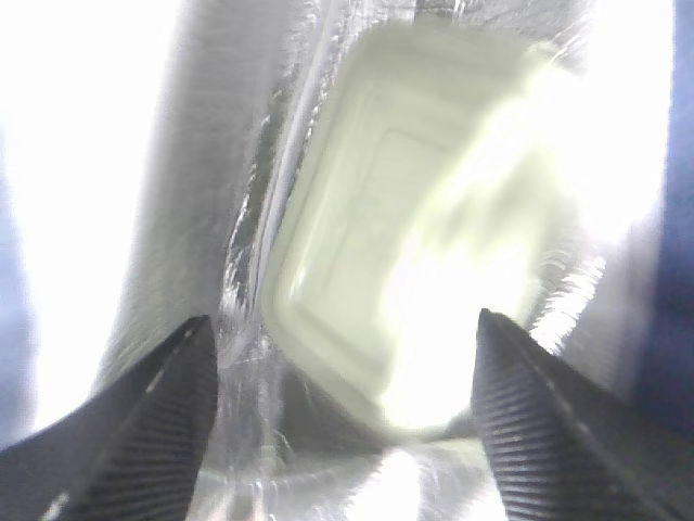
Which has the lower depth value, the surface at (138, 380) or the surface at (602, 461)?
=> The surface at (602, 461).
Distance from camera to the surface at (480, 415): does it exceed 90 millimetres? (Y/N)
=> Y.
Say the depth of the surface at (516, 469).
=> 97 millimetres.
the depth at the surface at (154, 379)?
=> 90 millimetres.
